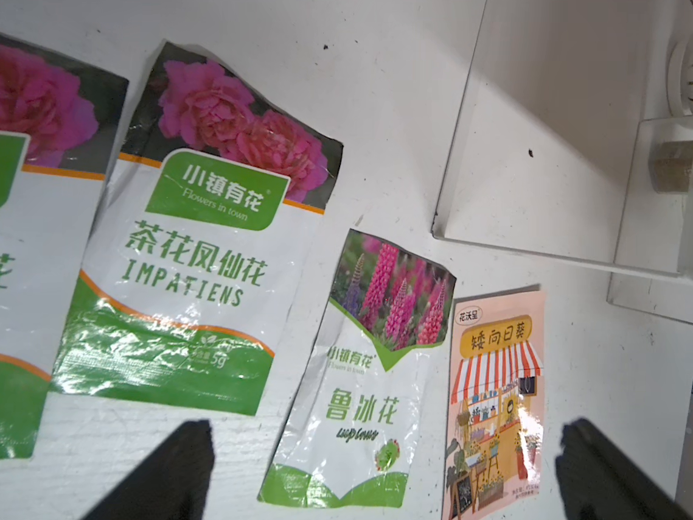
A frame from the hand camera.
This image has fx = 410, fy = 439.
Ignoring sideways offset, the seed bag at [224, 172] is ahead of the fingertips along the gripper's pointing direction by 0.121m.
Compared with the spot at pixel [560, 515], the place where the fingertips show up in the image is higher.
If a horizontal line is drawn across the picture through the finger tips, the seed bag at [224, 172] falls above it.
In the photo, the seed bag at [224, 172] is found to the left of the gripper.
